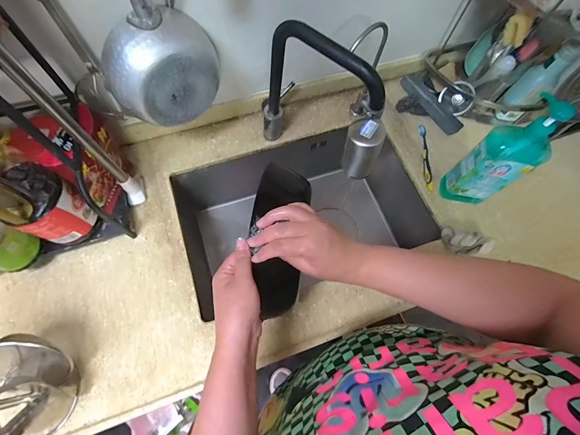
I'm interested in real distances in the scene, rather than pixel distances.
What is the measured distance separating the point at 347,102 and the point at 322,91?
3.09 inches

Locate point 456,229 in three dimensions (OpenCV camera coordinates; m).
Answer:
(0.371, 0.027, 0.657)

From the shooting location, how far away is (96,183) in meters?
0.566

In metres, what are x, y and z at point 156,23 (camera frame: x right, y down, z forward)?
(-0.205, -0.297, 0.450)

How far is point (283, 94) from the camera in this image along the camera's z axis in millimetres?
724

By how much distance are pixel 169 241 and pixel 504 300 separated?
23.03 inches

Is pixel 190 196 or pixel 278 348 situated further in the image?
pixel 190 196

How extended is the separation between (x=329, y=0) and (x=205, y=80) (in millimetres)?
531

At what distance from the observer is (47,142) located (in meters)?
0.409

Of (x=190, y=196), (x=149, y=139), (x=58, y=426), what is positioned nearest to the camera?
(x=58, y=426)

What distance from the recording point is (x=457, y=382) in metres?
0.240

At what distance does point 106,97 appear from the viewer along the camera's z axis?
54.6cm

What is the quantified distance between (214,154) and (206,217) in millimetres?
232

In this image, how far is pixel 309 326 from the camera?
0.578 m

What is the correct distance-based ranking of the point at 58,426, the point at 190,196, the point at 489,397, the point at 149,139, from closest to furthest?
the point at 489,397 → the point at 58,426 → the point at 149,139 → the point at 190,196

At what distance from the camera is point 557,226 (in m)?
0.672

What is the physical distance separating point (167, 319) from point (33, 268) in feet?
0.974

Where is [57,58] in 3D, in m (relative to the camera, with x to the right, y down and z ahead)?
(-0.401, -0.275, 0.507)

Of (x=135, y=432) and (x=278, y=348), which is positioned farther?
(x=135, y=432)

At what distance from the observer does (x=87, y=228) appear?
0.570 meters

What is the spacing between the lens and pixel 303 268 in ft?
1.261

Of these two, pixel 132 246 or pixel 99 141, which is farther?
pixel 132 246

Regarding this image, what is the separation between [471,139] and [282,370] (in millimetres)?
1109
